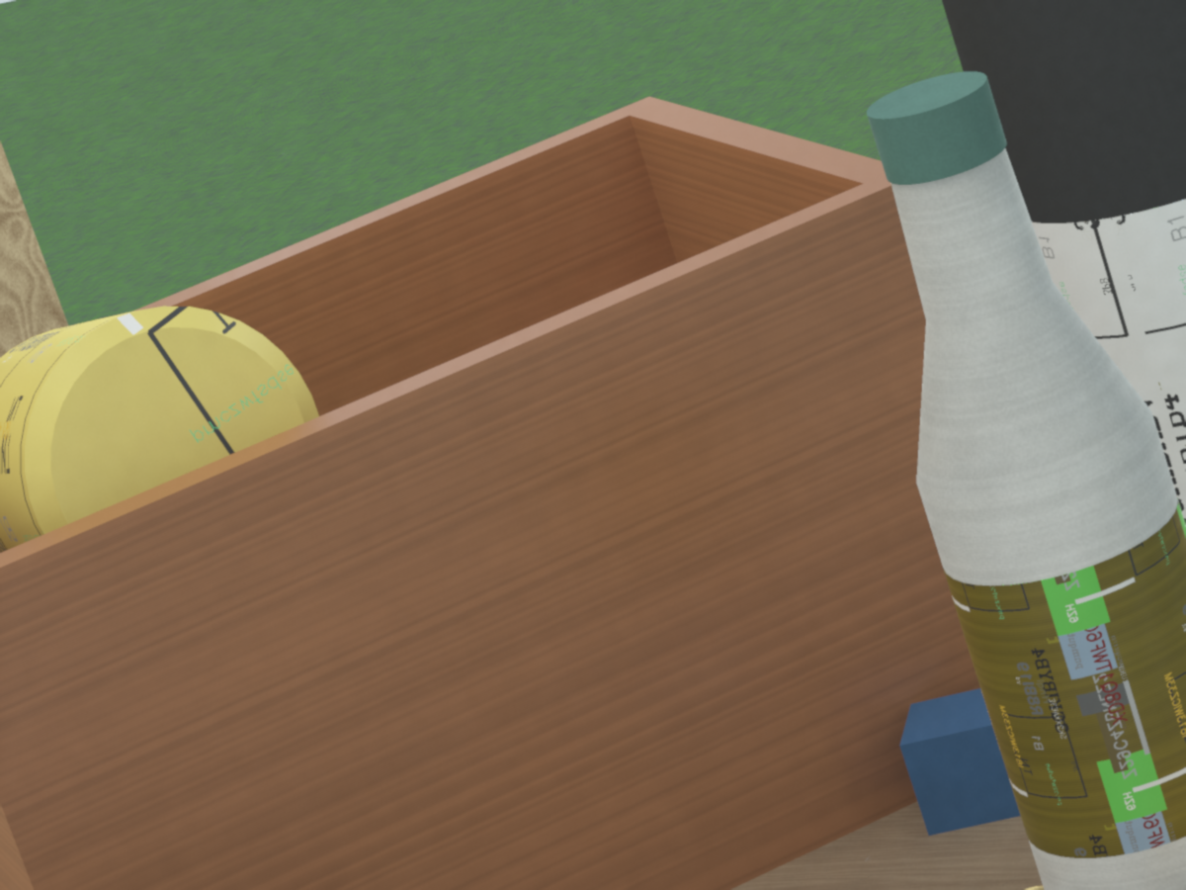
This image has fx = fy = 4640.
Question: Which sits further from the lens, the bottle at 1043,508 or the block at 956,763?
(A) the block (B) the bottle
Answer: A

Question: Could you check if the surface at 890,558 is closer to the camera than 2 m?
(A) No (B) Yes
Answer: B

Question: Work out how far the surface at 1029,569 is from the camera's viewpoint.
(A) 0.69 m (B) 0.43 m (C) 1.12 m (D) 0.26 m
Answer: C

Question: Distance from the bottle at 1043,508 to the block at 956,763?
(A) 0.18 m (B) 0.34 m
Answer: A

Question: Find the depth of the surface at 1012,341.
(A) 0.46 m (B) 0.30 m (C) 1.11 m (D) 0.72 m
Answer: C

Question: depth of the surface at 590,627
(A) 2.26 m (B) 1.27 m
Answer: B

Question: How far does the surface at 845,85 lie from the point of view of this shot?
(A) 9.08 m (B) 5.02 m
Answer: B

Question: Let me check the distance from the surface at 1029,569 to the surface at 1012,341.
(A) 0.03 m (B) 0.06 m (C) 0.02 m
Answer: B

